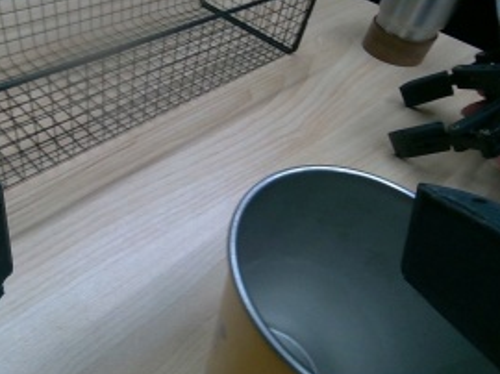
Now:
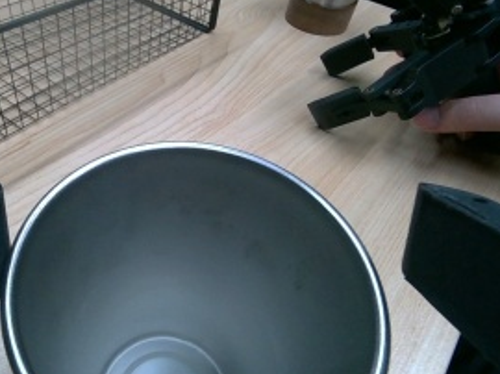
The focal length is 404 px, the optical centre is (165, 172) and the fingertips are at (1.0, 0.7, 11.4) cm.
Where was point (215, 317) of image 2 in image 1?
[322, 315]
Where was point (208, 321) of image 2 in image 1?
[311, 317]
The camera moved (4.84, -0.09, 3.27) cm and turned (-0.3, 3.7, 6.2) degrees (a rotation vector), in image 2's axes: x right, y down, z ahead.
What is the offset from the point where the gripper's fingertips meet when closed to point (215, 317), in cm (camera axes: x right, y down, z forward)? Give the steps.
In image 1: (322, 315)
Lens distortion: small
With the camera's turn undone = (322, 315) rotated by (0.3, -3.7, -6.2) degrees = (306, 293)
Parallax in x = 306 - 215 = 91 px
Pixels from centre = 306 - 165 = 141 px
Depth = (focal length × move right - pixels from centre × move ahead) / parallax = (404 × 4.84 - 141 × 3.27) / 91 = (1955.36 - 461.07) / 91 = 1494.29 / 91 = 16.4 cm
Right of the camera = (x - centre x) × depth / focal length = (215 - 165) × 16.4 / 404 = 2.0 cm
Down from the camera = (y - centre y) × depth / focal length = (317 - 172) × 16.4 / 404 = 5.9 cm
Offset = (right, down, depth) - fingertips = (2.0, 5.9, 16.4) - (1.0, 0.7, 11.4) = (1.0, 5.2, 5.0) cm
Between the fingers? no
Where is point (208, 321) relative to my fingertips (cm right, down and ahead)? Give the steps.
In image 1: (311, 317)
Lens distortion: small
With the camera's turn undone = (311, 317) rotated by (0.3, -3.7, -6.2) degrees = (296, 297)
Parallax in x = 296 - 208 = 88 px
Pixels from centre = 296 - 165 = 131 px
Depth = (focal length × move right - pixels from centre × move ahead) / parallax = (404 × 4.84 - 131 × 3.27) / 88 = (1955.36 - 428.37) / 88 = 1526.99 / 88 = 17.4 cm
Right of the camera = (x - centre x) × depth / focal length = (208 - 165) × 17.4 / 404 = 1.9 cm
Down from the camera = (y - centre y) × depth / focal length = (321 - 172) × 17.4 / 404 = 6.4 cm
Offset = (right, down, depth) - fingertips = (1.9, 6.4, 17.4) - (1.0, 0.7, 11.4) = (0.9, 5.7, 6.0) cm
Between the fingers? no
